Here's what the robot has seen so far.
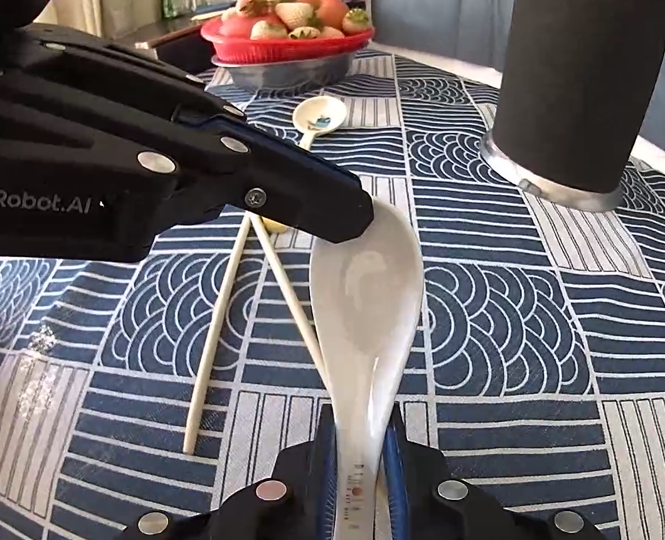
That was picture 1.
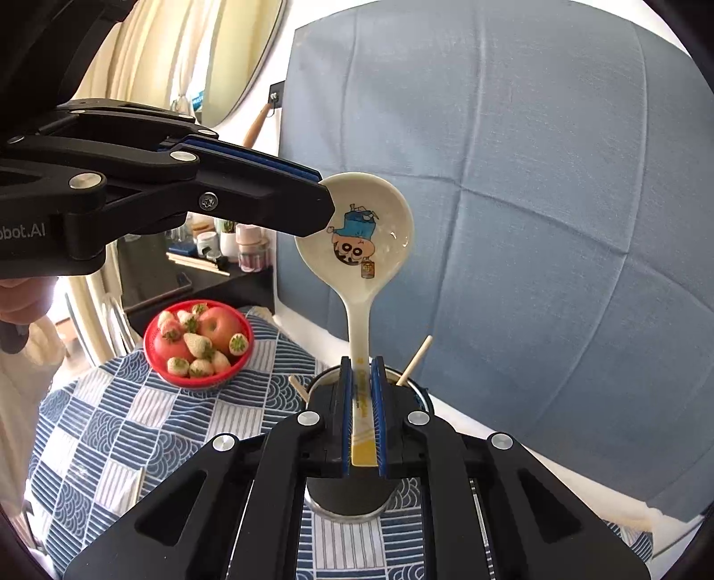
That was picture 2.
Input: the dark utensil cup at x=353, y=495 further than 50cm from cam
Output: No.
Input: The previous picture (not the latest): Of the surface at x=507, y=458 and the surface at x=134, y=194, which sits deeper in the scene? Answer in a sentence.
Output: The surface at x=507, y=458 is further.
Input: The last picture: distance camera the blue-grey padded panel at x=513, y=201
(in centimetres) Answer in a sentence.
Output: It's 24.7cm away.
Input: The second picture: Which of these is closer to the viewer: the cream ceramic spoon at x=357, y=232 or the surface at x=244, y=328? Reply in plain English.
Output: The cream ceramic spoon at x=357, y=232, by the look of it.
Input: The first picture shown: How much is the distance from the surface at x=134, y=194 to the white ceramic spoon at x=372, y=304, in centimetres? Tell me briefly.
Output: Looks like 7.6cm.
